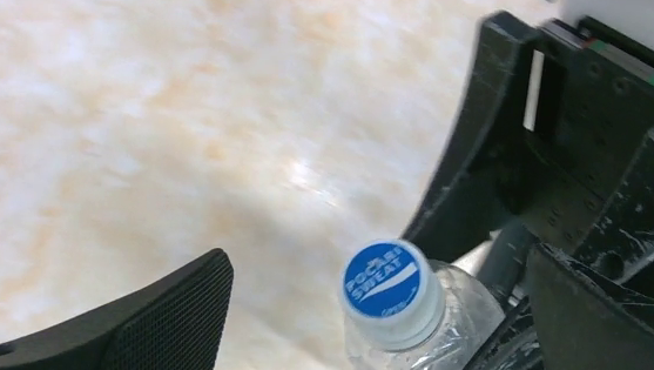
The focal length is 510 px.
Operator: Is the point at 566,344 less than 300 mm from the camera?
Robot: yes
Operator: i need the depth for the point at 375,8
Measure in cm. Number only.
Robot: 41.3
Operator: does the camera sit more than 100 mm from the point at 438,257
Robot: yes
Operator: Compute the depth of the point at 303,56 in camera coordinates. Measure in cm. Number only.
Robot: 38.6
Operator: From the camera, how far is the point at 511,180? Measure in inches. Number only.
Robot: 8.1
